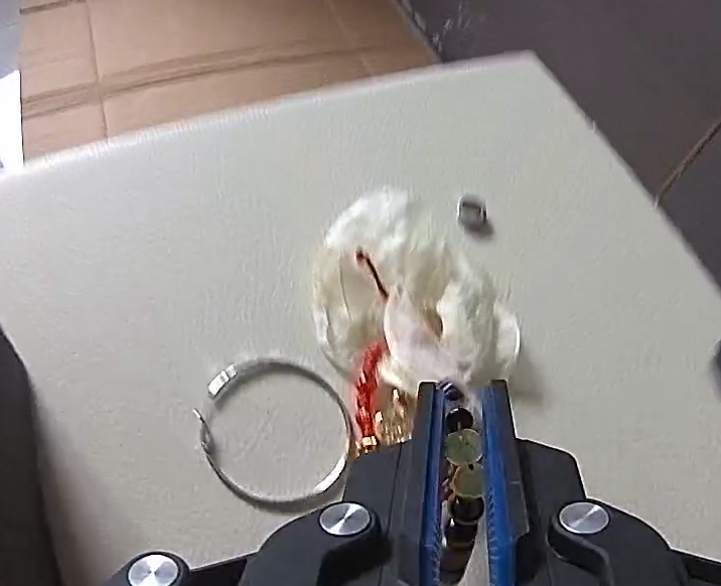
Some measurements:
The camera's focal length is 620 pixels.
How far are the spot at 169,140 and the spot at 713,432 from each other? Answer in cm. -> 26.6
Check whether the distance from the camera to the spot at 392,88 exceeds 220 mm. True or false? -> true
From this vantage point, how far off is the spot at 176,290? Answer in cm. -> 22.2
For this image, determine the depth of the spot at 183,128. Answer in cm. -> 25.8
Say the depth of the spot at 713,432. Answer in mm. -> 229
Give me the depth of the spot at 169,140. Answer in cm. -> 25.4
